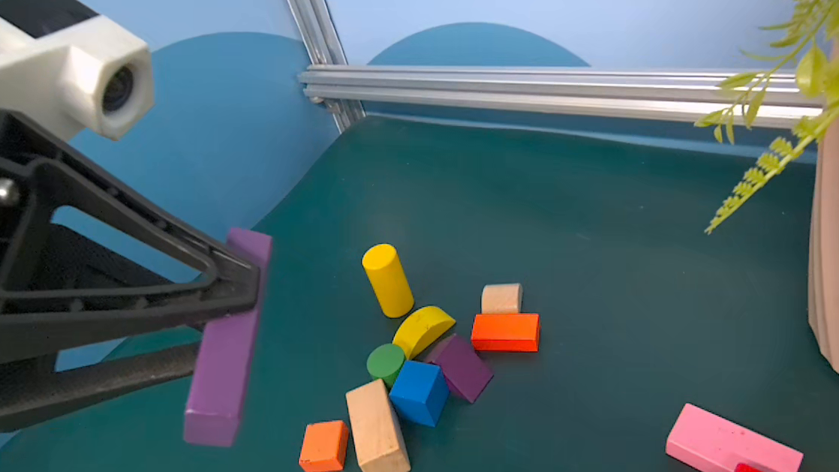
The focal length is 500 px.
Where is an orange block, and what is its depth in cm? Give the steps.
Pixel: (502, 329)
Edges: (472, 331), (540, 332)
Size in the image = sqrt((540 - 472)**2 + (332 - 331)**2) = 68 px
Actual size ~ 5.2 cm
Distance = focal length * actual size / size in the image = 500 * 5.2 / 68 = 38.2 cm
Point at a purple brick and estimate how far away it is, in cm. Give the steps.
Pixel: (467, 373)
Edges: (440, 342), (480, 392)
Size in the image = sqrt((480 - 440)**2 + (392 - 342)**2) = 64 px
Actual size ~ 4.7 cm
Distance = focal length * actual size / size in the image = 500 * 4.7 / 64 = 36.7 cm
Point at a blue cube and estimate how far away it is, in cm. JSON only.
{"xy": [417, 395], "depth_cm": 35.7}
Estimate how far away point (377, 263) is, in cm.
43.2
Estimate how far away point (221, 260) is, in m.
0.164
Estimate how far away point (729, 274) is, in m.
0.389
